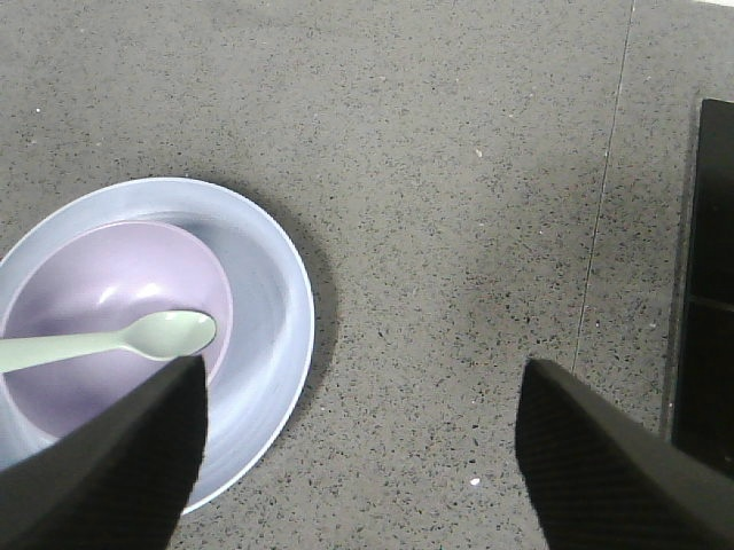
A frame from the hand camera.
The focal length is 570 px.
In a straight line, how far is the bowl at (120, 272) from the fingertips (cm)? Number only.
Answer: 31
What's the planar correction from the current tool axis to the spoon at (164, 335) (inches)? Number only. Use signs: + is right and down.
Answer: -5, 4
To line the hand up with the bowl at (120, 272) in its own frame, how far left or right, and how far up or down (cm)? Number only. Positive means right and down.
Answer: -16, 7
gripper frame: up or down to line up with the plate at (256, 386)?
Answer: down
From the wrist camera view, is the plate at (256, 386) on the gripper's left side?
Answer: Yes.
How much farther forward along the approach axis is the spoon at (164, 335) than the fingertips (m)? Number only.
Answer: 0.22
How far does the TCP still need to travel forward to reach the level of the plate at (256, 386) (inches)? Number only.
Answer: 8
